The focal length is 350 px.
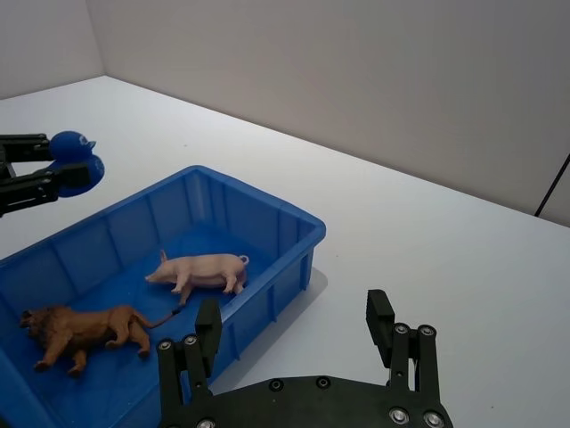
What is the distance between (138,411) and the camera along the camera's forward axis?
0.191m

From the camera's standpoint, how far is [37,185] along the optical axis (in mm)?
253

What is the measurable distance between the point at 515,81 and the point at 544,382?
1.013 feet

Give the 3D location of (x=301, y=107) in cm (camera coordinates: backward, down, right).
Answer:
(-57.9, -17.7, 3.1)

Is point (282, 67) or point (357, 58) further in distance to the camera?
point (282, 67)

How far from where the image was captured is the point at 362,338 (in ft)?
0.988

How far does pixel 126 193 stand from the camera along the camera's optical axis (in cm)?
46.8

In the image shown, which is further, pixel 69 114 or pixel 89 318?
pixel 69 114

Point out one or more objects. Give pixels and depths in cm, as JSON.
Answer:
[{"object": "brown lion", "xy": [81, 333], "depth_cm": 26.7}]

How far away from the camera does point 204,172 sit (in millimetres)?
380

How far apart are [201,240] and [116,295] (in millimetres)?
103

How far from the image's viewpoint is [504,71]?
390mm

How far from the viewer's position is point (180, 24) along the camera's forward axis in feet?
2.123

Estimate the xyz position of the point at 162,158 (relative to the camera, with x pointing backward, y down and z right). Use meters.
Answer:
(-0.543, -0.087, -0.187)

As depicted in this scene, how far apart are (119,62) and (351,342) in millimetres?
836

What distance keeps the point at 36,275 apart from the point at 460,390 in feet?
1.151

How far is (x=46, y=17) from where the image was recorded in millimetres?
745

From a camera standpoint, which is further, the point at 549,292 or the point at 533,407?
the point at 549,292
